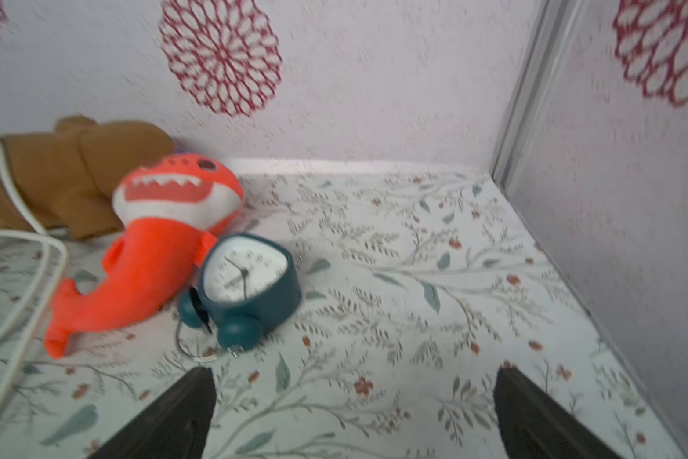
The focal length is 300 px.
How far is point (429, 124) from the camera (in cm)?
51.1
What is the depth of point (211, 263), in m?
0.281
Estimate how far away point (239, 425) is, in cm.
22.6
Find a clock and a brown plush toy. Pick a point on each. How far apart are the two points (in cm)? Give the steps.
Clock: pixel (245, 294), depth ~ 26.5 cm
Brown plush toy: pixel (70, 165), depth ~ 34.9 cm
Difference in the image plane ~ 27.0 cm
Depth difference = 34.9 - 26.5 = 8.4 cm
Distance = sqrt(difference in the image plane**2 + depth difference**2) = sqrt(27.0**2 + 8.4**2) = 28.3 cm
